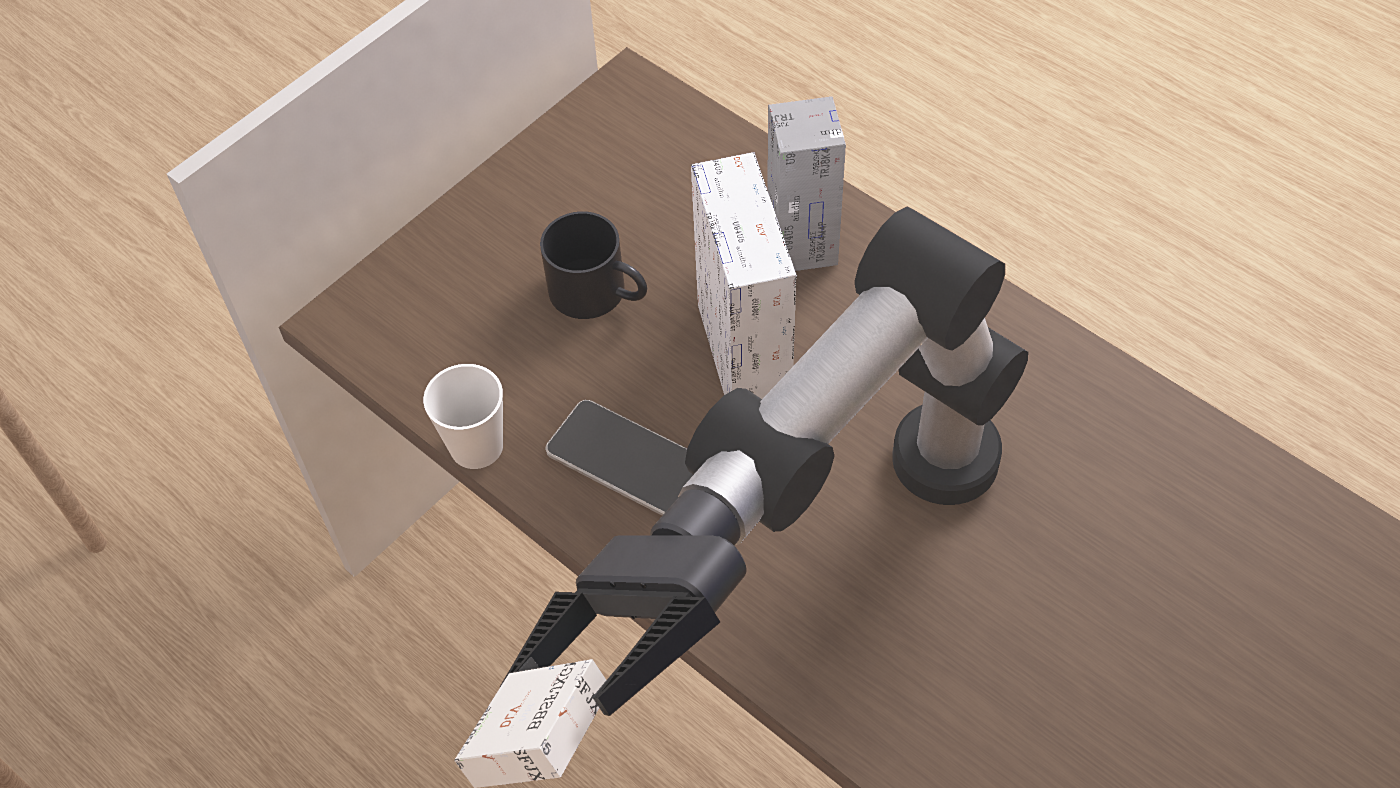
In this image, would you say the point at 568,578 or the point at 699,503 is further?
the point at 568,578

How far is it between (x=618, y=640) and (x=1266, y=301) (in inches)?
45.49

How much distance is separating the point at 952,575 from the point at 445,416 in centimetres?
52.7

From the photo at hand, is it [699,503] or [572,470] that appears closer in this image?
[699,503]

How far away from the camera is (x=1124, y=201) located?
2648 millimetres

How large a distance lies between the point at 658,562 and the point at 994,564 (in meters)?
0.494

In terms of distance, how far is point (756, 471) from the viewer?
1235mm

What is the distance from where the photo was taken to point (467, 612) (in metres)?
2.261

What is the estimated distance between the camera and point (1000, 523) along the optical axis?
1.572 meters

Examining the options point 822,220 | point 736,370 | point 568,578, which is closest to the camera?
point 736,370

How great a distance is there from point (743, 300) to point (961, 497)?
300 mm

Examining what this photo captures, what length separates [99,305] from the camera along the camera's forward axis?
8.496ft

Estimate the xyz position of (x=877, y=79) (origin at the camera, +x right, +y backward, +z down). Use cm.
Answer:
(31.2, -282.1, -55.3)

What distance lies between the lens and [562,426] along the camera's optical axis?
1641mm

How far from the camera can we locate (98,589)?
229.9 cm

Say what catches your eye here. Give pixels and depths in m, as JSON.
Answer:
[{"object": "phone", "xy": [621, 455], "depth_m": 1.620}]

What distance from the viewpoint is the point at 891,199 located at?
8.744 feet

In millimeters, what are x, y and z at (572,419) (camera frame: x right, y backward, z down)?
(-131, -1646, 26)
